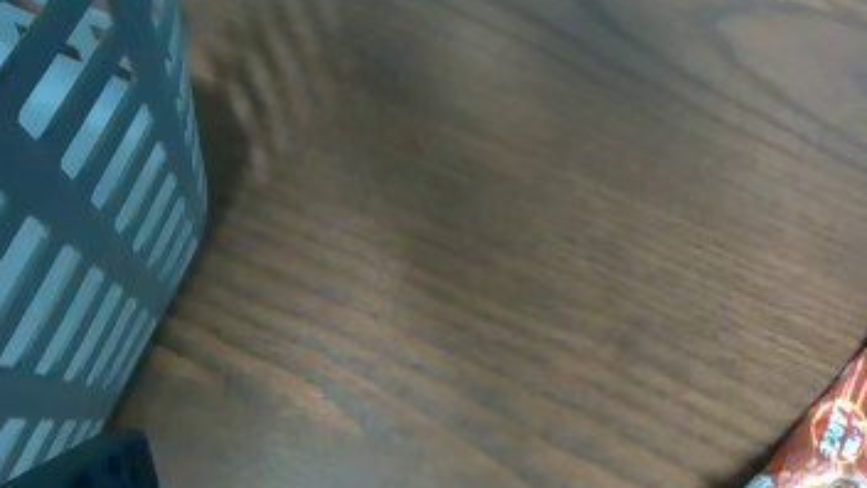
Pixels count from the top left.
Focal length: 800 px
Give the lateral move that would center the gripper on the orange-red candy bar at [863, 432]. right by 14.2 cm
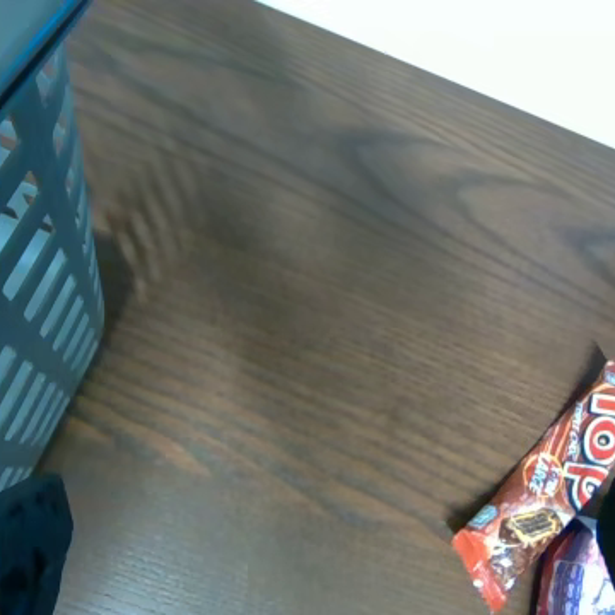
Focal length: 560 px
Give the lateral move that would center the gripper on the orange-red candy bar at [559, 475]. right by 14.2 cm
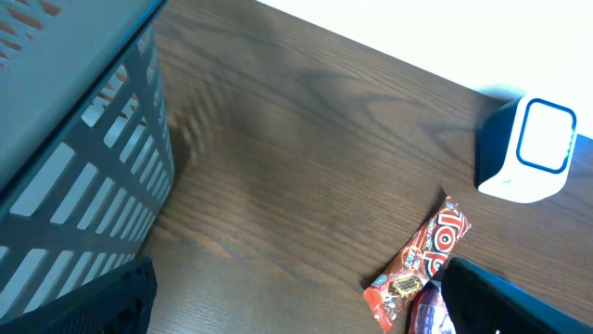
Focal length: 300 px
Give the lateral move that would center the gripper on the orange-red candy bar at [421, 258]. right by 14.3 cm
